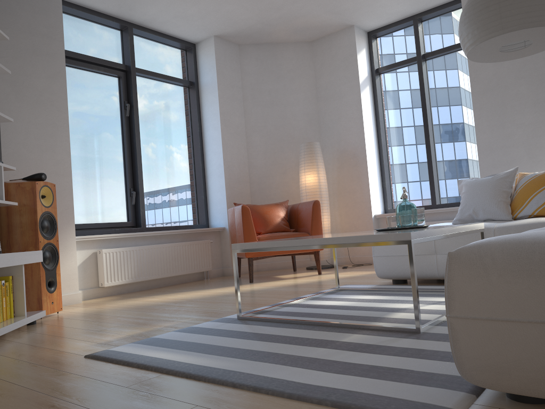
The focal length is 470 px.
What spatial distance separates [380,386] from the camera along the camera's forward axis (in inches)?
55.3

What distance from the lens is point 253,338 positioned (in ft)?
7.13

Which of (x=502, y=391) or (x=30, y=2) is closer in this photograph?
(x=502, y=391)

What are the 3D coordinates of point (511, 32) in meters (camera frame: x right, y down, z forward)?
(1.29, -0.93, 2.56)

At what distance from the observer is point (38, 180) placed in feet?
11.7

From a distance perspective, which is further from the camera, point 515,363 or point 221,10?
point 221,10

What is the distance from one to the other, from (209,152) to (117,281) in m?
2.10

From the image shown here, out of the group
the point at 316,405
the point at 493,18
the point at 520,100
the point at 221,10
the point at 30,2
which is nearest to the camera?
the point at 316,405

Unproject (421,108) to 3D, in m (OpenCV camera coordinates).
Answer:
(1.85, -1.19, 5.88)

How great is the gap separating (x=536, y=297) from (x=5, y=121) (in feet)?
11.4

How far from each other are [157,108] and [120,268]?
209 centimetres

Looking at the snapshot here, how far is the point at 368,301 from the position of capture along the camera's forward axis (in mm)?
2966

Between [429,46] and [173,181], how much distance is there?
3561 mm

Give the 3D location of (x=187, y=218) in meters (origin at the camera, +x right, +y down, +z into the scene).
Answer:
(-1.07, 0.17, 5.89)

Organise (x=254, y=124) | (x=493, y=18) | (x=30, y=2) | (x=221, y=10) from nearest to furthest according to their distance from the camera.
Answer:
(x=493, y=18), (x=30, y=2), (x=221, y=10), (x=254, y=124)

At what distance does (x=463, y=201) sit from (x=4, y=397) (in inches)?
139

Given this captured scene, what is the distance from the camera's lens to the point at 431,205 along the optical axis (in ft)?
18.6

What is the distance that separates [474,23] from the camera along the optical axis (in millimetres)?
2674

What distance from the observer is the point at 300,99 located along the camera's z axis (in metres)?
6.29

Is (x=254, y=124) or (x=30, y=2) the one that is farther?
(x=254, y=124)

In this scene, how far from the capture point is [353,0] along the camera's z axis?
5.28 m

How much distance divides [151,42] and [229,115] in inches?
50.0

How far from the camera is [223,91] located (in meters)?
5.95
